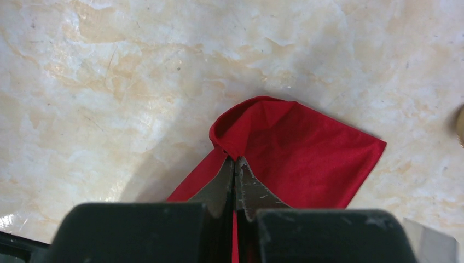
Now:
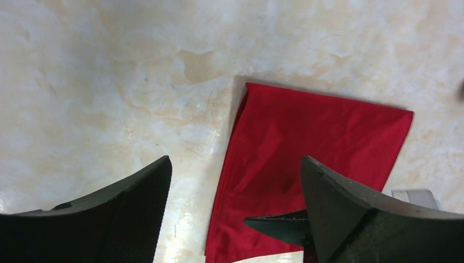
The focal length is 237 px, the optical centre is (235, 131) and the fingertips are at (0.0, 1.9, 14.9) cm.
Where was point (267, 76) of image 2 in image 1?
[181, 51]
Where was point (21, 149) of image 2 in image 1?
out of view
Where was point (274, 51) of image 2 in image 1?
[190, 21]
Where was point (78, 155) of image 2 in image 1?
out of view
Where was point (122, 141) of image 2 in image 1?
[8, 91]
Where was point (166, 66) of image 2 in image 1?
[57, 15]
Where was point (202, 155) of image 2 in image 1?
[102, 128]
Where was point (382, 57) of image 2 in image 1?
[338, 56]
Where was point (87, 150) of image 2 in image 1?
out of view
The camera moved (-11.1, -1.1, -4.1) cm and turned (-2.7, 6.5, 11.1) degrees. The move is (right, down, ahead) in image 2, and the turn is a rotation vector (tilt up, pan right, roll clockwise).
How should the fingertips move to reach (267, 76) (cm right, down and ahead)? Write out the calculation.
Same point in image 1: (181, 51)
Lens distortion: small
With the camera's turn undone = (181, 51) rotated by (2.7, -6.5, -11.1) degrees = (134, 50)
Disparity in x = 134 - 267 = -133 px
Pixels from centre = 134 - 235 = -101 px
Depth = (focal length · move right - pixels from centre · move ahead) / disparity = (237 · (-11.1) - (-101) · (-4.1)) / (-133) = (-2630.7 - 414.1) / (-133) = -3044.8 / (-133) = 22.9 cm
Right of the camera = (x - centre x) · depth / focal length = (267 - 235) · 22.9 / 237 = 3.1 cm
Down from the camera = (y - centre y) · depth / focal length = (76 - 131) · 22.9 / 237 = -5.3 cm
From the fingertips = (right, down, depth) - fingertips = (3.1, -5.3, 22.9) - (0.0, 1.9, 14.9) = (3.1, -7.2, 8.0) cm
If I closed now, would that point be between the fingertips? no
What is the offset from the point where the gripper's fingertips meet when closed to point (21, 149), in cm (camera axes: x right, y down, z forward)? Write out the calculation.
Same point in image 1: out of view, so can't triangulate
Depth ≈ 18.8 cm
Right of the camera ≈ -17.2 cm
Down from the camera ≈ 1.4 cm
From the fingertips = (right, down, depth) - fingertips = (-17.2, 1.4, 18.8) - (0.0, 1.9, 14.9) = (-17.2, -0.5, 3.9) cm
If I closed now, would that point be between the fingertips? no
